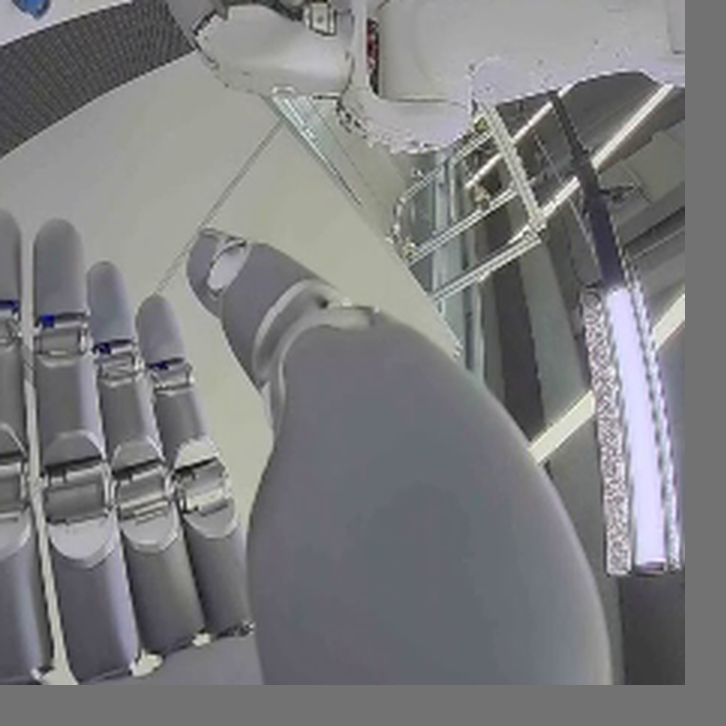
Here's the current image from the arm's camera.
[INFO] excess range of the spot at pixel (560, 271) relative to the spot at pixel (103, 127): 179.7 cm
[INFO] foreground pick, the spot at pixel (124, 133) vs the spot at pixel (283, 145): the spot at pixel (124, 133)
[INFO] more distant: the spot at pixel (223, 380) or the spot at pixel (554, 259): the spot at pixel (554, 259)
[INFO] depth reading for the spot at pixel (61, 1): 21.4 cm
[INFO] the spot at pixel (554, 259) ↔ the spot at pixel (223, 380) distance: 269.5 cm
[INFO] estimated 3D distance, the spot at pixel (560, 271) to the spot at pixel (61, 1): 312.1 cm
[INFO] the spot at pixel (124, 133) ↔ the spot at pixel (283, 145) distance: 49.2 cm
